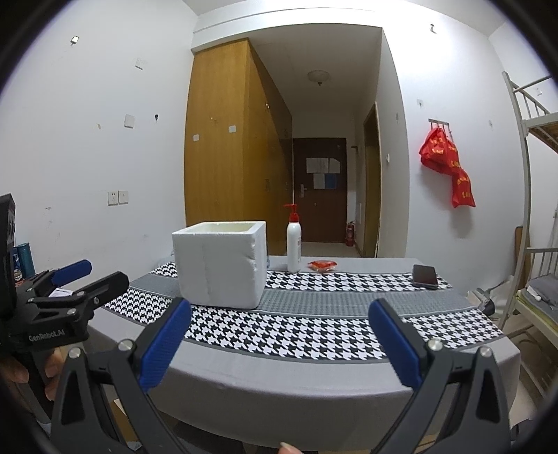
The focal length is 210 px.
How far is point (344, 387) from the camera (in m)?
0.21
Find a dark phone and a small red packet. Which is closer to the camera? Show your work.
Dark phone: pixel (425, 276), depth ≈ 50.0 cm
Small red packet: pixel (318, 265), depth ≈ 63.1 cm
Comparison: 50.0 < 63.1
Answer: dark phone
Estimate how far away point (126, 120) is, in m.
0.99
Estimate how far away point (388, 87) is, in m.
1.38
